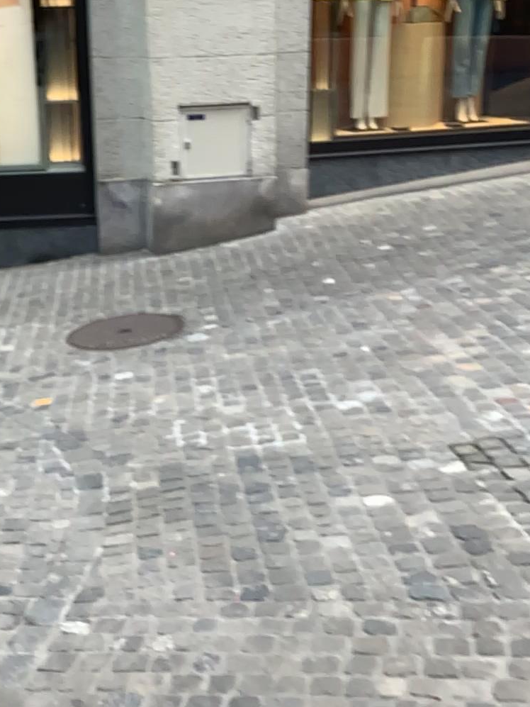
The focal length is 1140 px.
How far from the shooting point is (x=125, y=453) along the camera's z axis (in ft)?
15.5

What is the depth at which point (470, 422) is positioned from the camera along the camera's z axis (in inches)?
184

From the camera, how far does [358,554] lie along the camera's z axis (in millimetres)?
3626

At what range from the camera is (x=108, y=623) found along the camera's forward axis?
10.8ft

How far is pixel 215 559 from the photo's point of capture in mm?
3690

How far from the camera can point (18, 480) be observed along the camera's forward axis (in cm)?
451

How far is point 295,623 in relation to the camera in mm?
3221

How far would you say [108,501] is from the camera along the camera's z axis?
13.9ft
